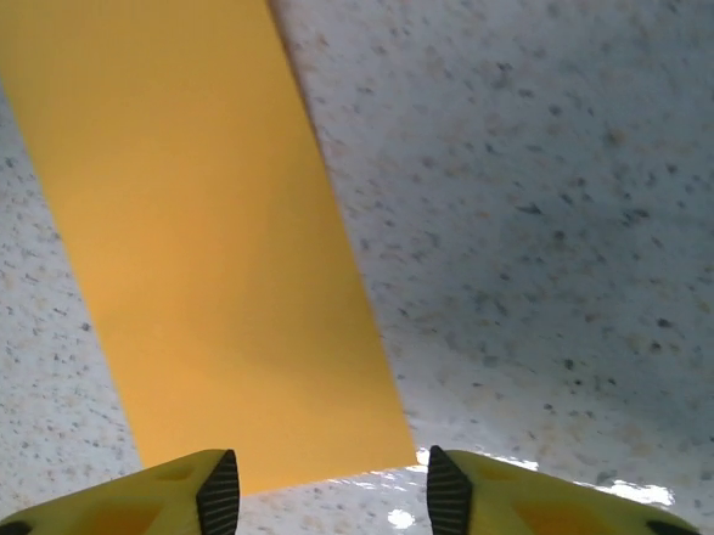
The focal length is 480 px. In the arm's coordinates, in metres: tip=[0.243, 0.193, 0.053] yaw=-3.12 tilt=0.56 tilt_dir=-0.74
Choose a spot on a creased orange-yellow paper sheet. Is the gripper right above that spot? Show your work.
Creased orange-yellow paper sheet: pixel (161, 114)
Where the gripper would land: (397, 409)
Offset right in the picture ≈ -0.079 m
Offset up in the picture ≈ 0.089 m
Picture right, in the arm's axes = (cos(yaw), sin(yaw)) = (cos(-3.12), sin(-3.12)) = (-1.000, -0.022)
Picture up, in the arm's axes = (-sin(yaw), cos(yaw)) = (0.022, -1.000)
Move = offset right * picture right + offset up * picture up = -0.079 * (-1.000, -0.022) + 0.089 * (0.022, -1.000) = (0.081, -0.087) m
New position = tip + move = (0.243, 0.193) + (0.081, -0.087) = (0.324, 0.106) m
Distance to move = sqrt(0.081^2 + (-0.087)^2) = 0.119 m
Lined up (within 0.02 m)? 0.119 >= 0.02, so no
